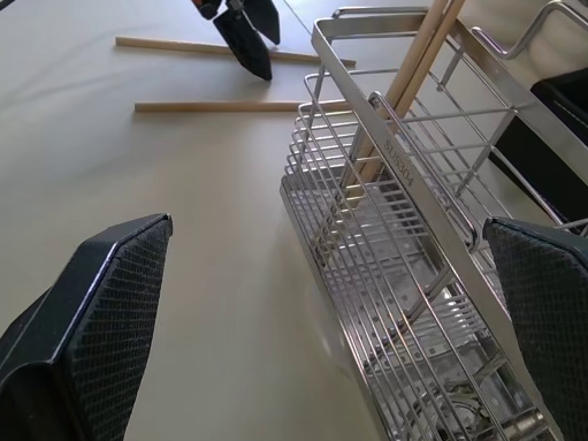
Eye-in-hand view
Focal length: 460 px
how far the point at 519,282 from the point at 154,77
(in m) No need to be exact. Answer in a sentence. My estimate is 0.37 metres.
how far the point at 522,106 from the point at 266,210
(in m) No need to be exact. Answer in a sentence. My estimate is 0.17 metres.
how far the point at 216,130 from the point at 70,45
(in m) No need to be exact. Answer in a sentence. My estimate is 0.17 metres.
